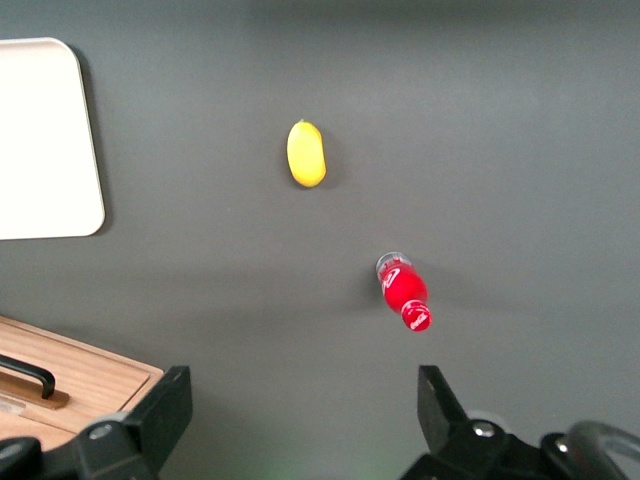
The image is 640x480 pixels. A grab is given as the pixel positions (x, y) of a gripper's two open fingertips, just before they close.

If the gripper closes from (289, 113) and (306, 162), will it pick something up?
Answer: No

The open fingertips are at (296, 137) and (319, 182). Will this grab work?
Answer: No

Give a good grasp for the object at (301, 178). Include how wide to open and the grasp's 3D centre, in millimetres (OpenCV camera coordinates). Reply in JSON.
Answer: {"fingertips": [[282, 158], [330, 150]], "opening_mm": 66, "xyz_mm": [-24, -116, 521]}

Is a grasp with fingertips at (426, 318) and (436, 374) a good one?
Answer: No

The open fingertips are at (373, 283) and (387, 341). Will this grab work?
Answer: No

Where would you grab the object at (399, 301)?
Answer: [[393, 320], [432, 298]]

